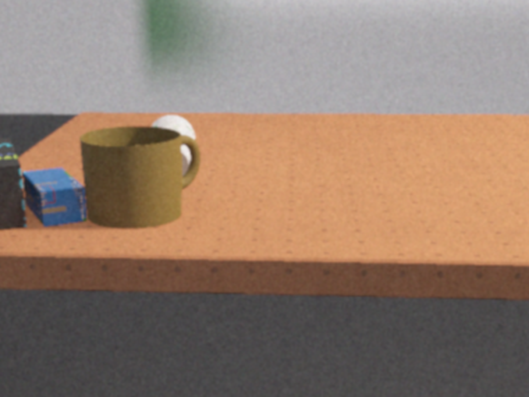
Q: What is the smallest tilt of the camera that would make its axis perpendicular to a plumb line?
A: 16°
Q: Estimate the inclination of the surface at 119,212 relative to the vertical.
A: 2°
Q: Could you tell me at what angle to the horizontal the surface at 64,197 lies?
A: 89°
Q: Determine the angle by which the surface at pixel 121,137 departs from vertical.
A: 1°
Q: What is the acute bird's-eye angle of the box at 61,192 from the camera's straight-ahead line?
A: 27°
